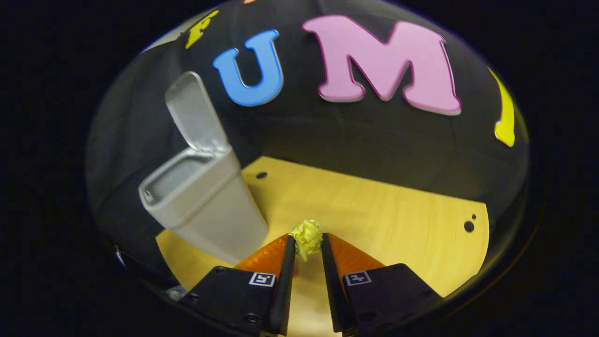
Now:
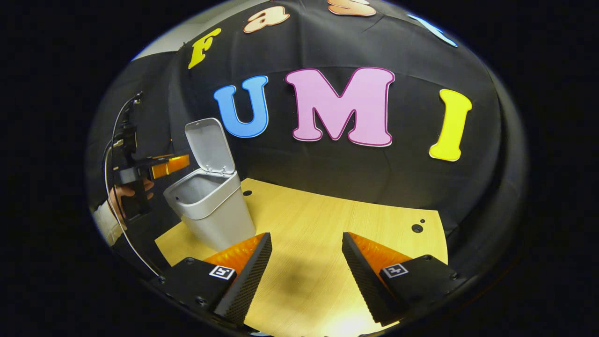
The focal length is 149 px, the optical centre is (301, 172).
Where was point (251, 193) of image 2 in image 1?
[266, 176]
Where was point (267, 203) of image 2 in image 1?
[287, 188]
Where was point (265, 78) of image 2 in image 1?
[274, 32]
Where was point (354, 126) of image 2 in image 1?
[412, 81]
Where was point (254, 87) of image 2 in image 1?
[261, 44]
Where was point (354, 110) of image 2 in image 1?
[409, 61]
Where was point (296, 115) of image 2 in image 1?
[323, 68]
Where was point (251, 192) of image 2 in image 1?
[266, 174]
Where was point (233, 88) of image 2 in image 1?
[234, 50]
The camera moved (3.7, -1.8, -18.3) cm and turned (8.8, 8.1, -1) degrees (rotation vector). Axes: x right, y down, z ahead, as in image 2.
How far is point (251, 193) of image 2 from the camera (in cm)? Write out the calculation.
In image 1: (266, 176)
Lens distortion: small
With the camera's turn undone = (266, 176) rotated by (-8.8, -8.1, 1) degrees = (242, 199)
Shift in x = 242 − 251 = -9 px, too small to triangulate
Depth by eye ≈ 77.9 cm
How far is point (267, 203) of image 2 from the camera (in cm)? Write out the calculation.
In image 1: (287, 188)
Lens distortion: small
With the camera's turn undone = (287, 188) rotated by (-8.8, -8.1, 1) degrees = (264, 212)
Shift in y = 212 − 203 = 9 px, too small to triangulate
Depth by eye ≈ 70.2 cm
